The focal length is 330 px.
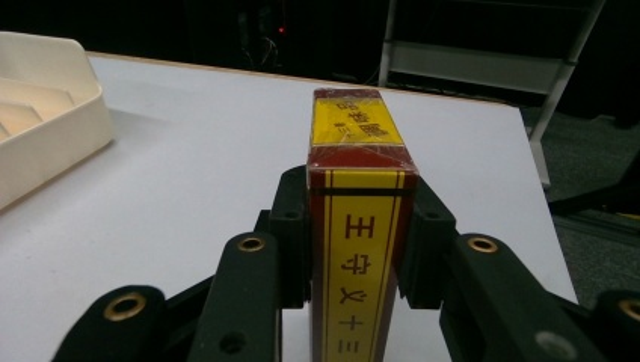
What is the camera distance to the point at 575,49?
4.405ft

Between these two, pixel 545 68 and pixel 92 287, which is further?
pixel 545 68

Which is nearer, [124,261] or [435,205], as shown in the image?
[435,205]

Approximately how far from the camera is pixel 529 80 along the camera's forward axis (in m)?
1.47

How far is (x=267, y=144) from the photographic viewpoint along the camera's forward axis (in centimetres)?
31.9

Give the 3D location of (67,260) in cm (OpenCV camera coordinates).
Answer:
(-16.3, 5.2, 21.1)

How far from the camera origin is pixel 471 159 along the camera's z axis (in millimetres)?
297

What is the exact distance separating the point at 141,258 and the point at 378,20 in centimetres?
173.1

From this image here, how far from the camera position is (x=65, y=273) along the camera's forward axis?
7.99 inches

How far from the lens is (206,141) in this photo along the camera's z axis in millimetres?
325

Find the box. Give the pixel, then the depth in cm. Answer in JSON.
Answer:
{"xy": [361, 227], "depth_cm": 8.1}

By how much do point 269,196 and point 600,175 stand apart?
64.35 inches

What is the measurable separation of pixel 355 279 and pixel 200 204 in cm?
19.3

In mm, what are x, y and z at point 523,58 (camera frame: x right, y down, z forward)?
(915, -545, 1427)

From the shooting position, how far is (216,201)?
255mm

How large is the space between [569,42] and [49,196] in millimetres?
1807

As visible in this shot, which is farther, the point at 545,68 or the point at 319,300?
the point at 545,68

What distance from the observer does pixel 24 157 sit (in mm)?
242
